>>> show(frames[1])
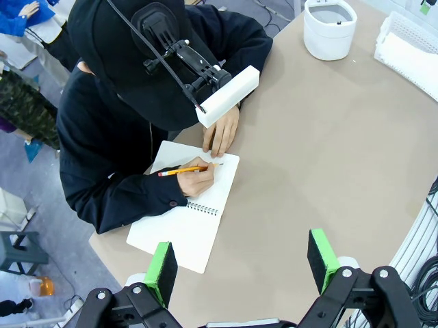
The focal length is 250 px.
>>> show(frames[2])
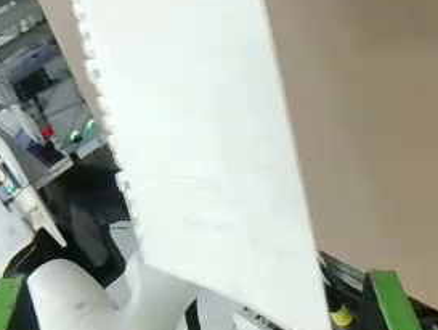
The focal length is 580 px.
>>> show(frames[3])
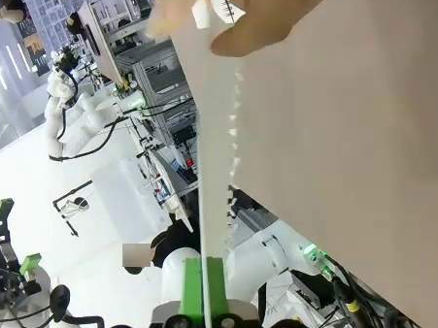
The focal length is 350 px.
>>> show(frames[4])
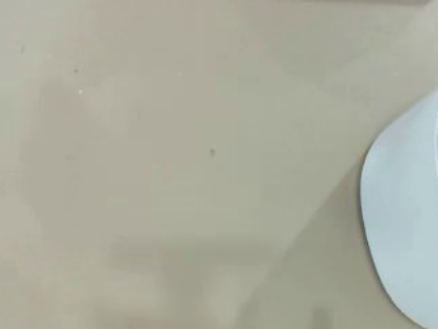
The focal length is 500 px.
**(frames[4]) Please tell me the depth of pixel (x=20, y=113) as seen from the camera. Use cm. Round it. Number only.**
26

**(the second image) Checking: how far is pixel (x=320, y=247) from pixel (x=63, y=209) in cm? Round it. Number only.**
225

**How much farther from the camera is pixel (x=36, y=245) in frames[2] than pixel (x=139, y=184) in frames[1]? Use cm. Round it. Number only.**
207

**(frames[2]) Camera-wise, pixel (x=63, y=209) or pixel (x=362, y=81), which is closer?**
pixel (x=362, y=81)

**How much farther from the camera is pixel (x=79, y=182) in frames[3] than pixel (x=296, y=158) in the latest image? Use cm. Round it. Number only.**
236

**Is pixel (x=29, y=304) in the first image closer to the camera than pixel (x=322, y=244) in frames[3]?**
no

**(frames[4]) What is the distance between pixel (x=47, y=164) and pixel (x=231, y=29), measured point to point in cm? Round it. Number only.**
12

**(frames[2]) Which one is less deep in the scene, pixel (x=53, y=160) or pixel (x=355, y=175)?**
pixel (x=355, y=175)

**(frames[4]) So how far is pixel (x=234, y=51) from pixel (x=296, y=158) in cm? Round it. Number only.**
7

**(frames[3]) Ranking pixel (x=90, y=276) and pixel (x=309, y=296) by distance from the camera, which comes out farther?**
pixel (x=90, y=276)

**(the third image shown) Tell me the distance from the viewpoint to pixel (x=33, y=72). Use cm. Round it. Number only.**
544

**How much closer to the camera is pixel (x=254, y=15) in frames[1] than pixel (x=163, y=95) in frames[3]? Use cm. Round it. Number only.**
39

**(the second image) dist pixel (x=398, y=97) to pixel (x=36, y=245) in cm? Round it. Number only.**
248

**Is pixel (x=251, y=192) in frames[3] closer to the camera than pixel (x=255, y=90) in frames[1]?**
no

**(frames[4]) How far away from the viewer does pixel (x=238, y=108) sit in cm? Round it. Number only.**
27

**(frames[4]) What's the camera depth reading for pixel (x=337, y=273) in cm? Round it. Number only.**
25

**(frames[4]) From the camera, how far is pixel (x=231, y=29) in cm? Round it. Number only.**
28

